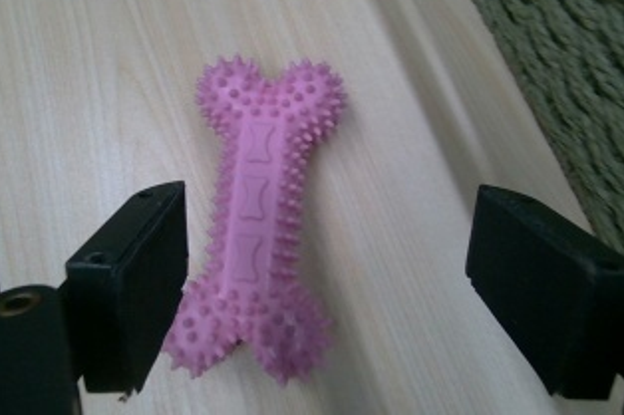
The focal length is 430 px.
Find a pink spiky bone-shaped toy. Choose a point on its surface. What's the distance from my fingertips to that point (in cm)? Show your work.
Where the fingertips would meet: at (319, 201), depth ~ 11.2 cm
Pink spiky bone-shaped toy: at (257, 223), depth ~ 14.8 cm
Forward = object depth - fingertip depth = 14.8 - 11.2 = 3.6 cm
Right of the fingertips ~ -1.8 cm
Down from the fingertips ~ 0.9 cm
Total distance = sqrt(forward**2 + right**2 + down**2) = sqrt(3.6**2 + (-1.8)**2 + 0.9**2) = 4.1 cm
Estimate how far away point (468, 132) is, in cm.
18.3
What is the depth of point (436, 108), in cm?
18.7
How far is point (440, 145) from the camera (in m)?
0.182
